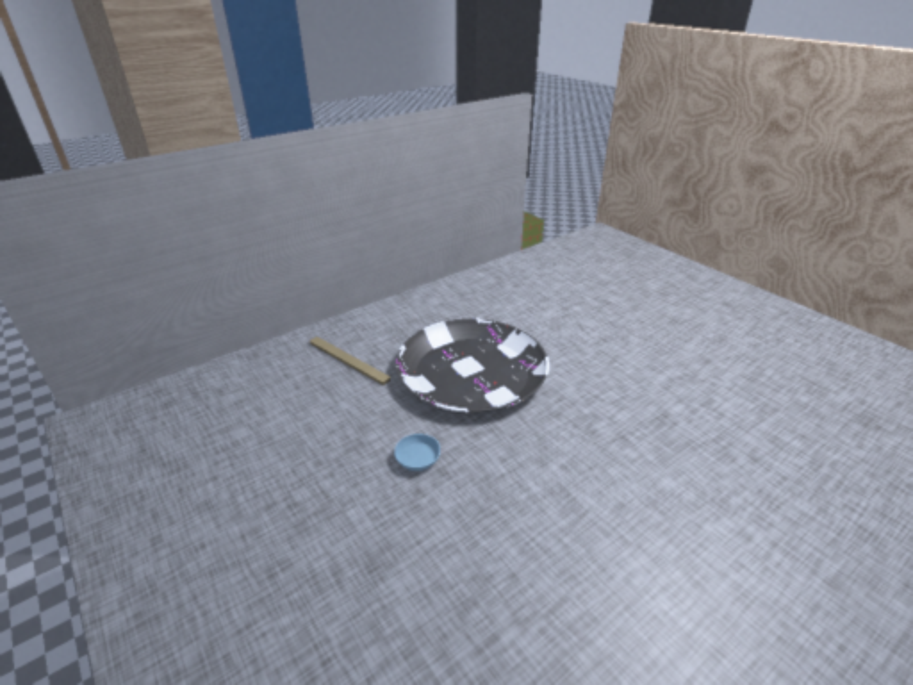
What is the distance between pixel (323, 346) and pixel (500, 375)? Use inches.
10

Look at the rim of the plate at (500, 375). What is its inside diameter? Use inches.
8

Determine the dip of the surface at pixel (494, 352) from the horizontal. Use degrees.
1

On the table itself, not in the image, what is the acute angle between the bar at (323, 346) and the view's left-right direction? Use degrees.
39

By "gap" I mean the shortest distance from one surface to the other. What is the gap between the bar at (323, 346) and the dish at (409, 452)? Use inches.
5

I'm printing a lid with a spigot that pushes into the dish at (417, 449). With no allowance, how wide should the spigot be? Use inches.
2

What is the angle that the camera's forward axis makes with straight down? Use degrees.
55

